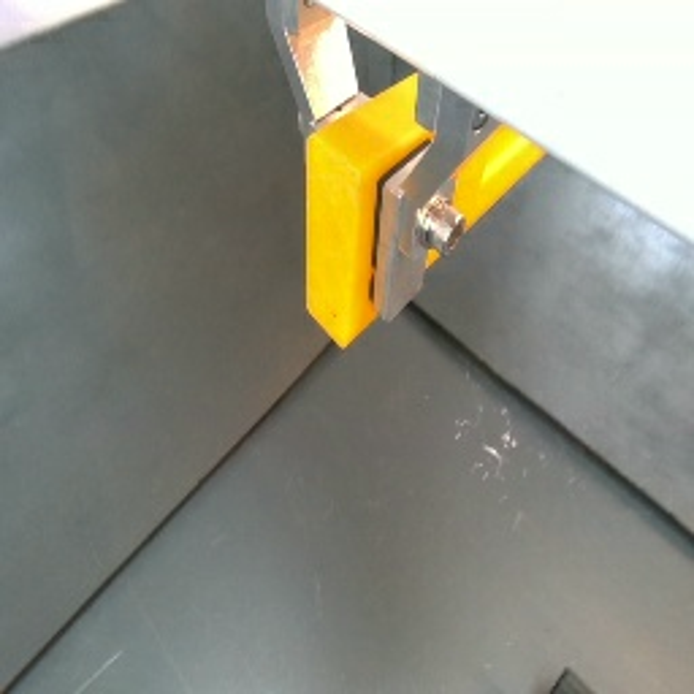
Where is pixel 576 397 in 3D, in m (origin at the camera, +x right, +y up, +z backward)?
(0.165, -0.025, -0.293)

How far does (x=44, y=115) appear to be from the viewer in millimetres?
225

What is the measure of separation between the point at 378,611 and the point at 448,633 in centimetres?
4.1

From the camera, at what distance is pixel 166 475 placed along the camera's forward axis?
26.2 cm

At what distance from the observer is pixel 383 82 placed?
358 mm

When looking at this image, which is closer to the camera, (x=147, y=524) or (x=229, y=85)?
(x=147, y=524)

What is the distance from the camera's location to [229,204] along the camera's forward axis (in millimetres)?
283

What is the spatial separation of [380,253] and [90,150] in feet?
0.651

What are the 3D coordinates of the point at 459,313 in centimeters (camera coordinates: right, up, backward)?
(9.4, 2.1, -33.2)

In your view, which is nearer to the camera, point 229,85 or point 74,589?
point 74,589

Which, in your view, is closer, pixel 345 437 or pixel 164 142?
pixel 164 142

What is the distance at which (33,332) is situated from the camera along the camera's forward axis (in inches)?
8.78

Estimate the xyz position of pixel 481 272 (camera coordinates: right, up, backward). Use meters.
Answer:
(0.109, 0.045, -0.326)

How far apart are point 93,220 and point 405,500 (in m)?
0.228

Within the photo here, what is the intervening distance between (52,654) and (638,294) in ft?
1.286

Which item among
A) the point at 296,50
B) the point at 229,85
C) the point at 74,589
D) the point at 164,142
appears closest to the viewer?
the point at 296,50

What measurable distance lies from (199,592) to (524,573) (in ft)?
0.648

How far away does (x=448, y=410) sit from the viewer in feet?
1.031

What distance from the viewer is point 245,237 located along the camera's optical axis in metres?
0.290

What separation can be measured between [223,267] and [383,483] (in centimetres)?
15.2

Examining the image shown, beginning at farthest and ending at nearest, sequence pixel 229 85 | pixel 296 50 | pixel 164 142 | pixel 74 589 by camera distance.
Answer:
pixel 229 85 > pixel 164 142 > pixel 74 589 > pixel 296 50

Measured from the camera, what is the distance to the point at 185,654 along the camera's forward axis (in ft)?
0.768

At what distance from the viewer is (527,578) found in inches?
10.18
